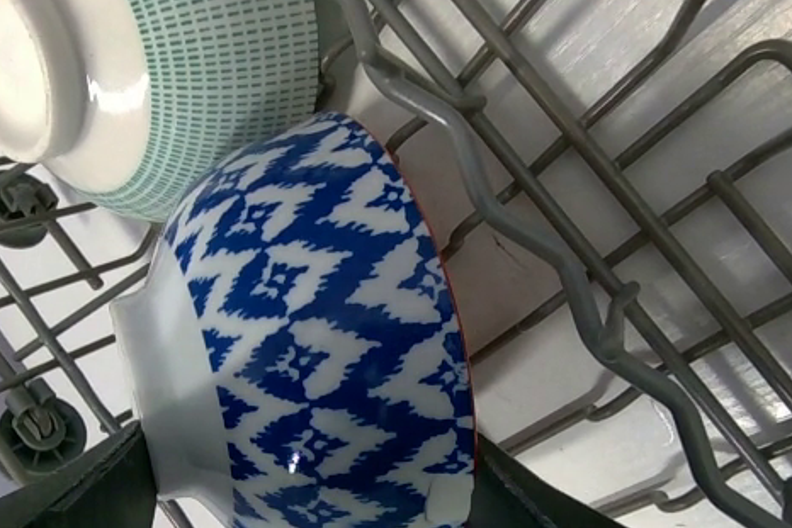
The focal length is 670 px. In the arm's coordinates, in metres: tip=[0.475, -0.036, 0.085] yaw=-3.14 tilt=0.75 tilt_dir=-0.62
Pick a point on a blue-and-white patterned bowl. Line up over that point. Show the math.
Blue-and-white patterned bowl: pixel (291, 337)
Where the gripper would land: (312, 441)
Offset right in the picture ≈ 0.013 m (measured in the arm's xy plane; from this camera angle, the point appears left of the landing spot)
Offset up in the picture ≈ 0.037 m
Picture right, in the arm's axes = (cos(yaw), sin(yaw)) = (cos(-3.14), sin(-3.14)) = (-1.000, -0.002)
Picture up, in the arm's axes = (-sin(yaw), cos(yaw)) = (0.002, -1.000)
Move = offset right × picture right + offset up × picture up = 0.013 × (-1.000, -0.002) + 0.037 × (0.002, -1.000) = (-0.013, -0.037) m
New position = tip + move = (0.475, -0.036) + (-0.013, -0.037) = (0.462, -0.073) m
Length of the move = √((-0.013)² + (-0.037)²) = 0.039 m
Lined up to begin with (within 0.02 m)? 0.039 ≥ 0.02, so no
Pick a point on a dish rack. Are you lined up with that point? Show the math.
Dish rack: pixel (33, 438)
Where the gripper would land: (312, 441)
Offset right in the picture ≈ -0.117 m
Offset up in the picture ≈ -0.043 m
Picture right, in the arm's axes = (cos(yaw), sin(yaw)) = (cos(-3.14), sin(-3.14)) = (-1.000, -0.002)
Picture up, in the arm's axes = (-sin(yaw), cos(yaw)) = (0.002, -1.000)
Move = offset right × picture right + offset up × picture up = -0.117 × (-1.000, -0.002) + (-0.043) × (0.002, -1.000) = (0.117, 0.043) m
New position = tip + move = (0.475, -0.036) + (0.117, 0.043) = (0.592, 0.007) m
Length of the move = √(0.117² + 0.043²) = 0.125 m
Lined up (within 0.02 m)? 0.125 ≥ 0.02, so no
